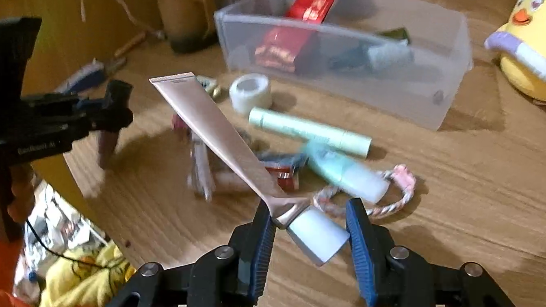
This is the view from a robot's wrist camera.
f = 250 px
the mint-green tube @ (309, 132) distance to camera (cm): 19.9
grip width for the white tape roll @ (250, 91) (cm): 4.1
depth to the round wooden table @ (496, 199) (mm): 158
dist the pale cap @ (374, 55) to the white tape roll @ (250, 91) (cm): 12.3
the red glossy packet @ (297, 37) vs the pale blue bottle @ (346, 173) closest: pale blue bottle
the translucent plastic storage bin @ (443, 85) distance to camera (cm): 17.7
